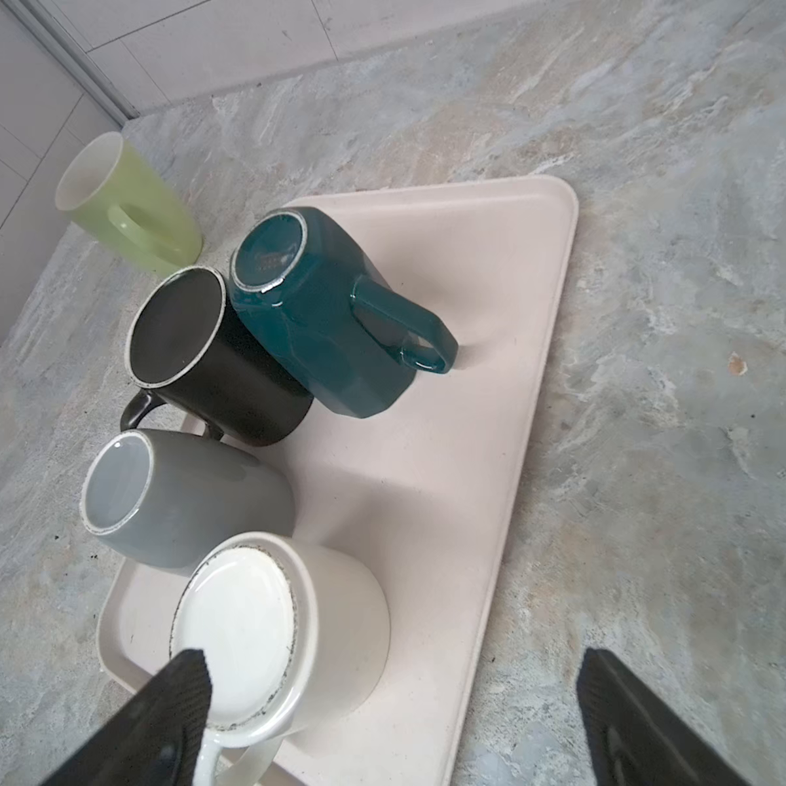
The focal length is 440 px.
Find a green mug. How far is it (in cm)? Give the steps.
Location: (138, 204)
Endpoints: (104, 243), (163, 179)
Apparent span = √((163 - 104)² + (243 - 179)²) = 87 px
Physical span ≈ 7.7 cm
Distance from the camera = focal length × physical span / apparent span = 440 × 7.7 / 87 = 38.9 cm
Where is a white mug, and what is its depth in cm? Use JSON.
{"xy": [274, 613], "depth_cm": 19.1}
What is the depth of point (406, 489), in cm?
27.9
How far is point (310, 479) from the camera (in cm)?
31.2
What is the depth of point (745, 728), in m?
0.183
